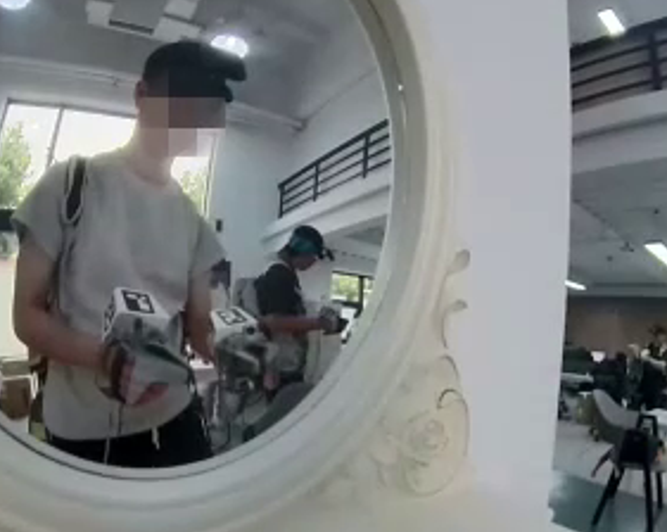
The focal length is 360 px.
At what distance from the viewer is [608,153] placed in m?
2.29

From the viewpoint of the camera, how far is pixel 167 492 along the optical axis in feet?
0.82

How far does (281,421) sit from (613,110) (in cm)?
314.0

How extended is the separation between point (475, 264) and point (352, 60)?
28.2 cm

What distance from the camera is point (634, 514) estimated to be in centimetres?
122.3

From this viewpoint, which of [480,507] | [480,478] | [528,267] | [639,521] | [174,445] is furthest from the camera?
[639,521]

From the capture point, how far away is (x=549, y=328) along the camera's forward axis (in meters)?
0.58

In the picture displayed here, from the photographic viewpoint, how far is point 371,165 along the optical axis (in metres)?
0.42

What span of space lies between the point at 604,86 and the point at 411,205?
333.7cm

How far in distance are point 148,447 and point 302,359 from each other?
0.516ft

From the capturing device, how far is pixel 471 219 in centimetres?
44.3

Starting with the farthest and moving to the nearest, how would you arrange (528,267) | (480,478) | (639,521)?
(639,521), (528,267), (480,478)

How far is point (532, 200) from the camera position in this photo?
1.848 ft

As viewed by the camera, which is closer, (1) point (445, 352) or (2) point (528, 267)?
(1) point (445, 352)

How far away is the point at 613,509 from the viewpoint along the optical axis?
1335mm

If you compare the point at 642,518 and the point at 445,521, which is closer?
the point at 445,521

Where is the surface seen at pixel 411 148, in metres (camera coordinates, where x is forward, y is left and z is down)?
(0.421, -0.083, -0.137)

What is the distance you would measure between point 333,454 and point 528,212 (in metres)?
0.48

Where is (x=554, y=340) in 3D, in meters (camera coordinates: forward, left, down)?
(0.590, -0.416, 0.126)

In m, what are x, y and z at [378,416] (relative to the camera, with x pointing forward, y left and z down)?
(0.335, -0.039, 0.147)

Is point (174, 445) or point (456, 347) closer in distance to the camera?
point (174, 445)

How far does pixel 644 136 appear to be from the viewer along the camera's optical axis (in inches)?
79.70

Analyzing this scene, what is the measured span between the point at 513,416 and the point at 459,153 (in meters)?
0.40
